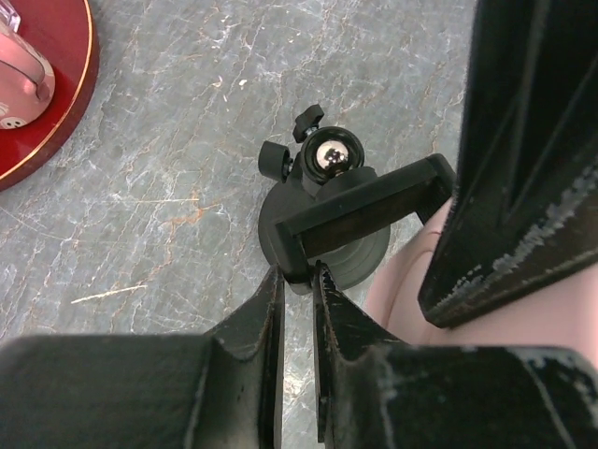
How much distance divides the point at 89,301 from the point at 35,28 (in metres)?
0.293

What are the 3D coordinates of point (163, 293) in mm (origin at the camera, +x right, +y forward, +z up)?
(-123, 320, -59)

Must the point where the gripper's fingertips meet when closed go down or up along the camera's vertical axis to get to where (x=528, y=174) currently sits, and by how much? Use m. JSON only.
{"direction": "up", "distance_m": 0.027}

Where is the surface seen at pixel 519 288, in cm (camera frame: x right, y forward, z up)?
(3.8, 6.4, -1.1)

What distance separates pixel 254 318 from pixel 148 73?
1.167 feet

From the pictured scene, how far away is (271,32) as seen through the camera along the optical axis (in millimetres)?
365

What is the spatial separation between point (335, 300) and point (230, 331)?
3.2cm

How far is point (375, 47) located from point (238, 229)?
22.0 centimetres

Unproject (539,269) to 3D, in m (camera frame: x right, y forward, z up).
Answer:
(0.037, 0.058, -0.007)

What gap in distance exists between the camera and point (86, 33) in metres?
0.369

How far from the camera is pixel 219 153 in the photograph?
1.125 feet

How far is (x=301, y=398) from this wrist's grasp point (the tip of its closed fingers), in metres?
0.191

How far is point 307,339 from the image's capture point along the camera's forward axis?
1.003 feet

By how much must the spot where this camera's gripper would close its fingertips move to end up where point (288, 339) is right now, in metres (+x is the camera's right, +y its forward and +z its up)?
(-0.012, 0.157, -0.076)

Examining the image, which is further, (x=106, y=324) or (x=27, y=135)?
(x=27, y=135)

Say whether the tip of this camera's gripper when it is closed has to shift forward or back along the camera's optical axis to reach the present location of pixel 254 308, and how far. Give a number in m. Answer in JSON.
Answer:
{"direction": "back", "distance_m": 0.051}

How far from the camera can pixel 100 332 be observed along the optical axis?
31.7 centimetres

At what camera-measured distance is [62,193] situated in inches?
13.56

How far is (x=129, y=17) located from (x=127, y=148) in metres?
0.147

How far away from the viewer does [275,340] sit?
0.098 meters

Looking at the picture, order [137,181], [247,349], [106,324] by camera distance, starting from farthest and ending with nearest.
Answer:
[137,181], [106,324], [247,349]

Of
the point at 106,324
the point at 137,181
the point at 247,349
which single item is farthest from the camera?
the point at 137,181

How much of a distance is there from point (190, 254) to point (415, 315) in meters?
0.253

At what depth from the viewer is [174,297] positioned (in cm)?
31.9

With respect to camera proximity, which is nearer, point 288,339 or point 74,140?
point 288,339

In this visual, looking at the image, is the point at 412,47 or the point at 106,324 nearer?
the point at 106,324

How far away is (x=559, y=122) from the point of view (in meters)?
0.057
